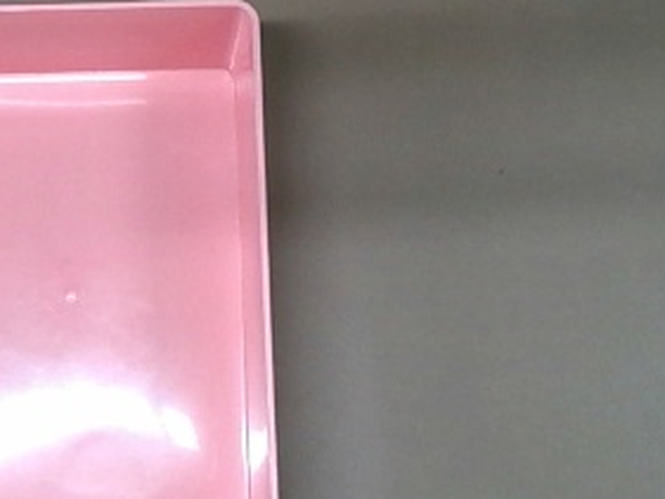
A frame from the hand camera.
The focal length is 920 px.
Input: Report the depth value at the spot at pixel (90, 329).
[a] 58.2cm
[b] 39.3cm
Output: a
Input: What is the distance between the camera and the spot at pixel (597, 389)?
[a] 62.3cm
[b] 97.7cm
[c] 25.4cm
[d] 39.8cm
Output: a
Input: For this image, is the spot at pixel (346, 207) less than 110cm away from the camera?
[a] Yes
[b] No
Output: a
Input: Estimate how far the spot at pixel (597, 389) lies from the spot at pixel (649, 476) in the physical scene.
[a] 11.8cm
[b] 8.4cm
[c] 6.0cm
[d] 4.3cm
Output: c
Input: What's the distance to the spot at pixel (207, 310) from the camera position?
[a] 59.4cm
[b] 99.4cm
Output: a
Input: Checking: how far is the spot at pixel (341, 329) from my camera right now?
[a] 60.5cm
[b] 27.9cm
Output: a
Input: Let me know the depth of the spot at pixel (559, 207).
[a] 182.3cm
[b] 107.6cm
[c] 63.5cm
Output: c
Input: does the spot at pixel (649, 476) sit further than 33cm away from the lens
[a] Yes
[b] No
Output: a
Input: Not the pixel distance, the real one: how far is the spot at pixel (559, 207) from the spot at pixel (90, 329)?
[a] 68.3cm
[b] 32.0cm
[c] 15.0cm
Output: b
